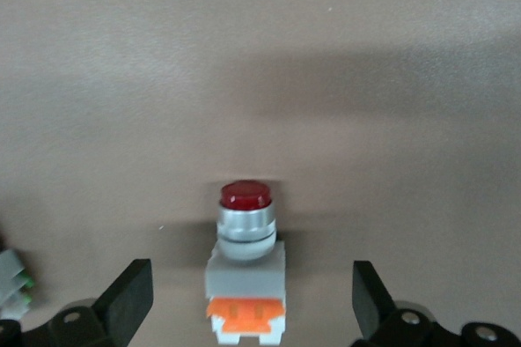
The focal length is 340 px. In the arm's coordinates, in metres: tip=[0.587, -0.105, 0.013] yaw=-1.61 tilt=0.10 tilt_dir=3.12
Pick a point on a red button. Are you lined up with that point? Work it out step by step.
Red button: pixel (246, 266)
Spot straight below the gripper: (252, 279)
Offset right in the image ≈ -0.002 m
Offset up in the image ≈ 0.010 m
Image right, in the arm's axes = (cos(yaw), sin(yaw)) = (cos(-1.61), sin(-1.61)) = (-0.039, -0.999)
Image up, in the arm's axes = (-sin(yaw), cos(yaw)) = (0.999, -0.039)
Move = offset right * image right + offset up * image up = -0.002 * (-0.039, -0.999) + 0.010 * (0.999, -0.039) = (0.010, 0.002) m
Goal = tip + move = (0.587, -0.105) + (0.010, 0.002) = (0.597, -0.103) m
Length of the move = sqrt(0.010^2 + 0.002^2) = 0.010 m
Lined up (within 0.02 m)? 0.010 < 0.02, so yes
